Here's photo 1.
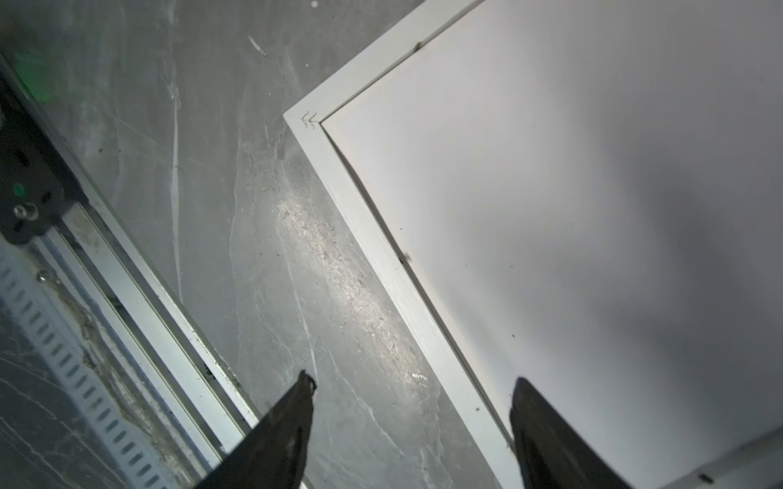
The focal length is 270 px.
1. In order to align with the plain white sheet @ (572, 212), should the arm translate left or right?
Hmm, right.
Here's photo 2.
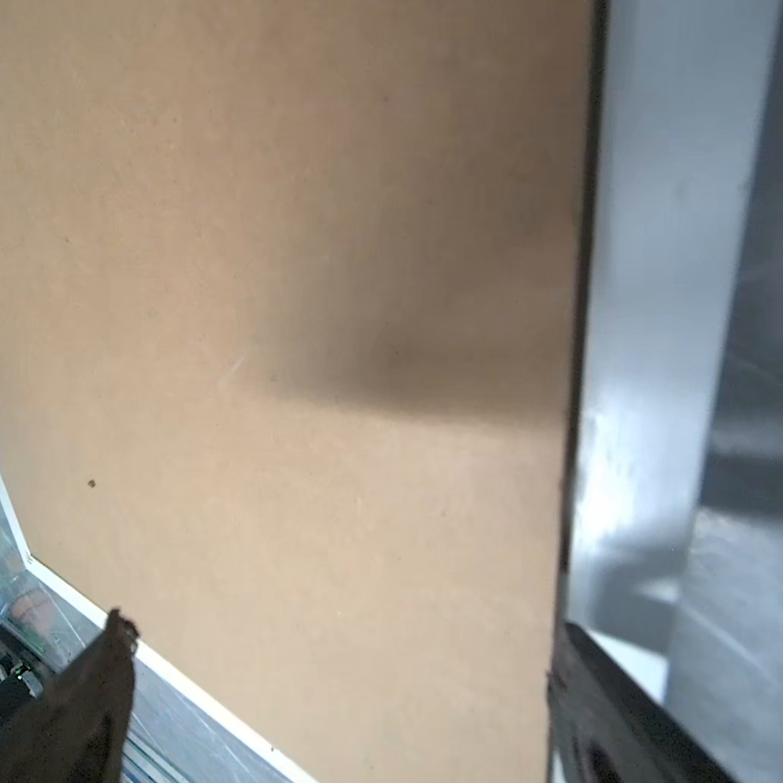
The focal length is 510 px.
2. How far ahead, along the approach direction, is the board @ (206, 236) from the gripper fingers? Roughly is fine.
3 in ahead.
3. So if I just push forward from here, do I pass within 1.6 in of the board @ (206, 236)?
no
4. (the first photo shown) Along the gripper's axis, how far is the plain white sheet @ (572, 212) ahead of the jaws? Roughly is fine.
That'd be 4 in.
